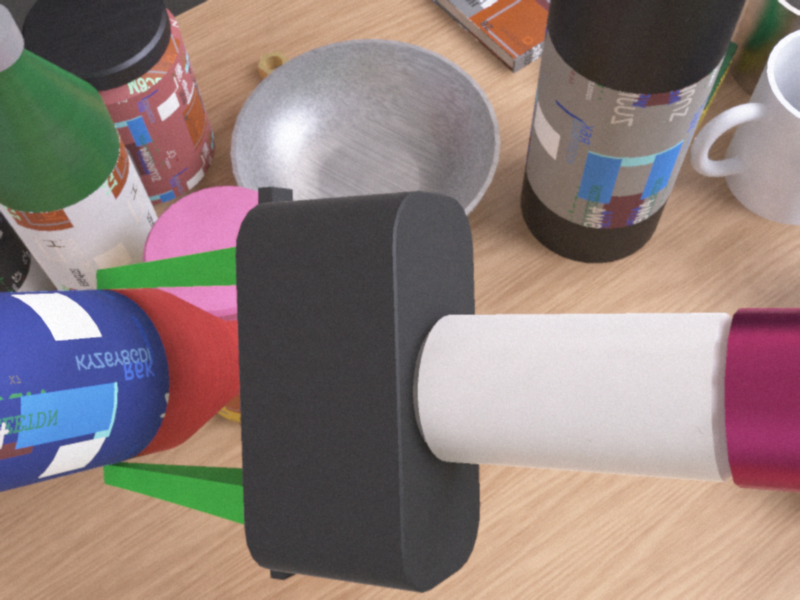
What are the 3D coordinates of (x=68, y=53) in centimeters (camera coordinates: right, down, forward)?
(-17.8, -13.3, 50.0)

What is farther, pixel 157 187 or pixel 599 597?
pixel 157 187

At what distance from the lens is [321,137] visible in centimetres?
61.5

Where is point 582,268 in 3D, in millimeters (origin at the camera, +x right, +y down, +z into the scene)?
(112, -19, 569)

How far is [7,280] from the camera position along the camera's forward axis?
51.4 centimetres

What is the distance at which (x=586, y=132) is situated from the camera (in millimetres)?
469

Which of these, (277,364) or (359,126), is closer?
(277,364)

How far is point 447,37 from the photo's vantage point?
66.2 cm

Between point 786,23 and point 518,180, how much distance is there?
0.19 metres

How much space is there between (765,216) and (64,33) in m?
0.43

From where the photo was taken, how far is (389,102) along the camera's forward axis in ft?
2.03

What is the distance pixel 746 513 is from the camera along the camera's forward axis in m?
0.49

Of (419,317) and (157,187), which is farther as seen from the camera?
(157,187)

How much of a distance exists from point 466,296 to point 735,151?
1.207 feet

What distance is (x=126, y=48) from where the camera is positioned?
500 millimetres

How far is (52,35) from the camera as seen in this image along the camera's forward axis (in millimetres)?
506

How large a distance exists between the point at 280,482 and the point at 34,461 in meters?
0.07
